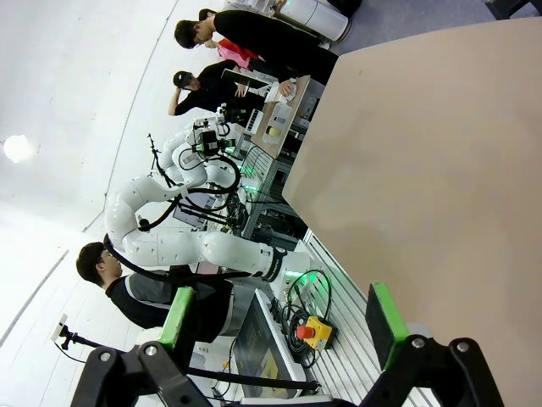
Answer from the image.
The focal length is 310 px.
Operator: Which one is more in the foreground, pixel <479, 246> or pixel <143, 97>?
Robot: pixel <479, 246>
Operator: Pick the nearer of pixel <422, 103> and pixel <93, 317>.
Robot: pixel <422, 103>
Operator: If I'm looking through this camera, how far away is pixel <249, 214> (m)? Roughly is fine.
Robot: 2.1 metres
